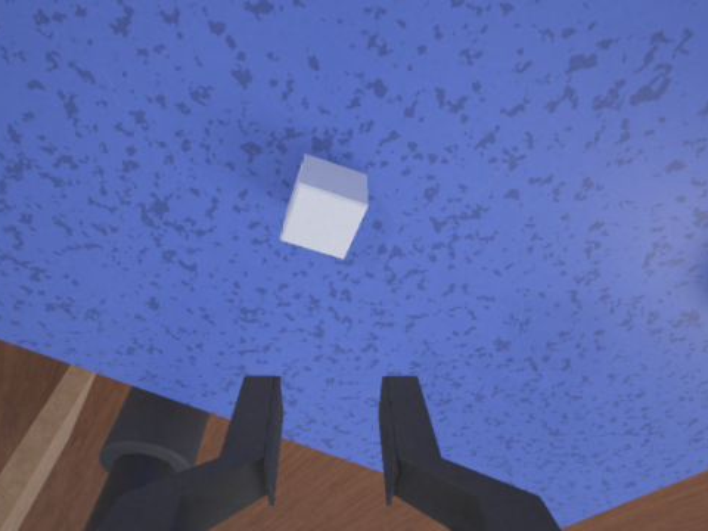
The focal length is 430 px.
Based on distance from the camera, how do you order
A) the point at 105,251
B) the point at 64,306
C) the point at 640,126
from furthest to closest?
1. the point at 64,306
2. the point at 105,251
3. the point at 640,126

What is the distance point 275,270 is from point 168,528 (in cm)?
20.5

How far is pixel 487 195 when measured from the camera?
24.8 centimetres

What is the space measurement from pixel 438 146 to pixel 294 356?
0.636ft

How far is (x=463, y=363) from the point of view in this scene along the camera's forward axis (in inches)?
13.37

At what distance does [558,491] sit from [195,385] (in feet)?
1.30

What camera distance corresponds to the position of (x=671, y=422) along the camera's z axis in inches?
15.25

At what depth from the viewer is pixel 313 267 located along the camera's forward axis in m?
0.28

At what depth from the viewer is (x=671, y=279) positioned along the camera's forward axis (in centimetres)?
28.7

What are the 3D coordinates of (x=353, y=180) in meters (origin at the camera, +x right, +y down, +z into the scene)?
(-0.001, -0.045, 0.226)

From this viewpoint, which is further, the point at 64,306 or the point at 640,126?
the point at 64,306

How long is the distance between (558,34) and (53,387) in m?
1.70

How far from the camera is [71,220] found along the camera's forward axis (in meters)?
0.26

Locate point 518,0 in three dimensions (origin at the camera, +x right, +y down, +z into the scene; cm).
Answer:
(7.1, -11.5, 18.9)

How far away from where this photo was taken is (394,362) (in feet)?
1.11

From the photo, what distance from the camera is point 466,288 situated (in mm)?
291

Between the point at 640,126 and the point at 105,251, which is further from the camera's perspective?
the point at 105,251
